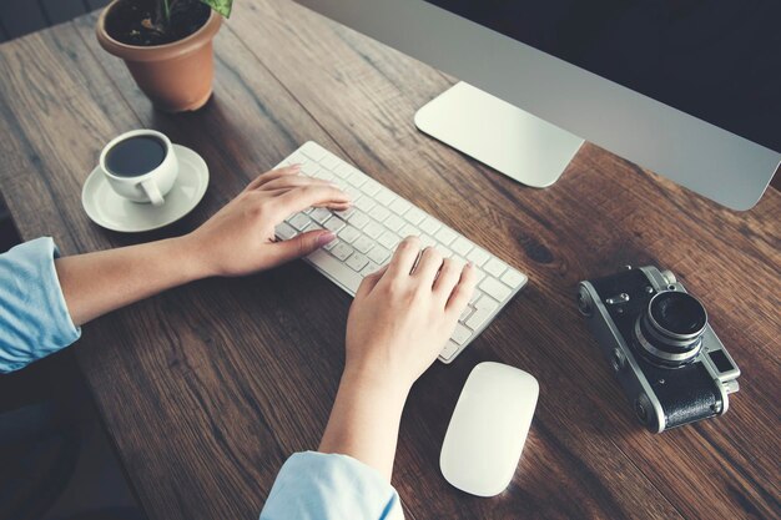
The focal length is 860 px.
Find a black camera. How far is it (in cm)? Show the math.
Pixel: (659, 347)
Edges: (606, 277), (711, 415)
Size in pixels = √((711 − 606)² + (415 − 277)²) = 173 px
Real size ≈ 14.6 cm
Depth = focal length × real size / size in pixels = 860 × 14.6 / 173 = 72.6 cm
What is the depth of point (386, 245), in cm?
82.9
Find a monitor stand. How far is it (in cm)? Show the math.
Pixel: (499, 135)
Edges: (424, 105), (568, 163)
Size in pixels = √((568 − 424)² + (163 − 105)²) = 155 px
Real size ≈ 16.8 cm
Depth = focal length × real size / size in pixels = 860 × 16.8 / 155 = 93.2 cm
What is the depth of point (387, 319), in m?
0.753
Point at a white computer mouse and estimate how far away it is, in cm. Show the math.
Pixel: (488, 429)
Edges: (467, 491), (509, 365)
Size in pixels = √((509 − 467)² + (491 − 365)²) = 133 px
Real size ≈ 11.0 cm
Depth = focal length × real size / size in pixels = 860 × 11.0 / 133 = 71.1 cm
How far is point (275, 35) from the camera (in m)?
1.069
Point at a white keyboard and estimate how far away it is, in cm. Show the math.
Pixel: (386, 233)
Edges: (278, 166), (503, 306)
Size in pixels = √((503 − 278)² + (306 − 166)²) = 265 px
Real size ≈ 25.7 cm
Depth = focal length × real size / size in pixels = 860 × 25.7 / 265 = 83.4 cm
